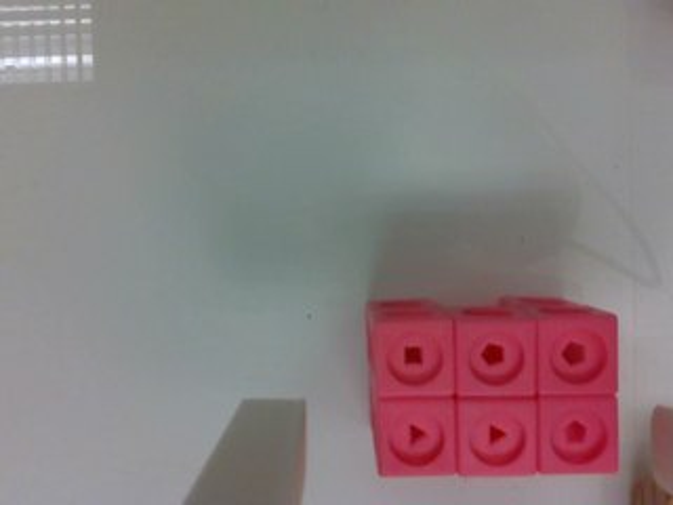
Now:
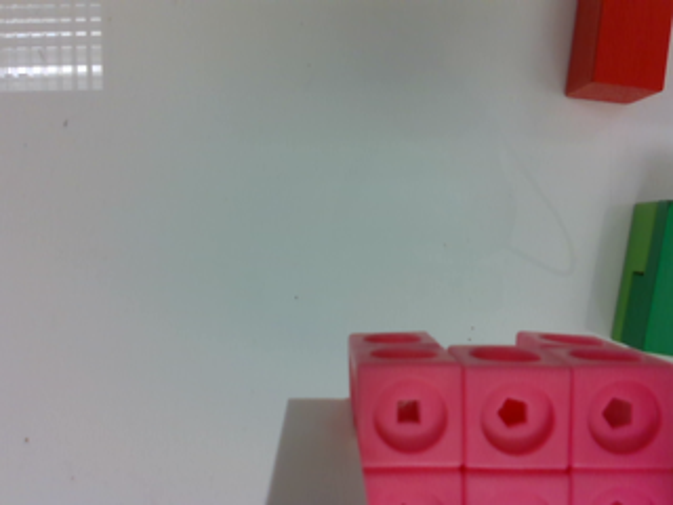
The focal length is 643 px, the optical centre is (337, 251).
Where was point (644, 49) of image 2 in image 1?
out of view
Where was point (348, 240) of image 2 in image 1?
[381, 237]
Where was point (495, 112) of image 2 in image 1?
[593, 47]
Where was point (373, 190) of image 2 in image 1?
[417, 163]
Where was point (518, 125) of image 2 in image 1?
[627, 65]
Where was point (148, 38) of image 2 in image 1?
out of view
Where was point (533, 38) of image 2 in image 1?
out of view
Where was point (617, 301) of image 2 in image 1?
out of view
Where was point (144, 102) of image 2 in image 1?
[84, 40]
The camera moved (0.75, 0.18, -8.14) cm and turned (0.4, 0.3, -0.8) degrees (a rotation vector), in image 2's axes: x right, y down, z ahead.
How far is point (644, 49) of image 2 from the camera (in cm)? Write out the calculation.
Match in image 1: out of view, so can't triangulate
Estimated depth ≈ 23.9 cm
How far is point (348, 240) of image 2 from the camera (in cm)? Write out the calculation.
Match in image 1: (381, 237)
Lens distortion: small
Without the rotation = (381, 237) rotated by (-0.4, -0.3, 0.8) degrees = (378, 242)
Parallax in x = 378 - 348 = 30 px
Pixels from centre = 378 - 337 = 41 px
Depth = (focal length * move right - pixels from centre * move ahead) / parallax = (643 * 0.75 - 41 * (-8.14)) / 30 = (482.25 - (-333.74)) / 30 = 815.99 / 30 = 27.2 cm
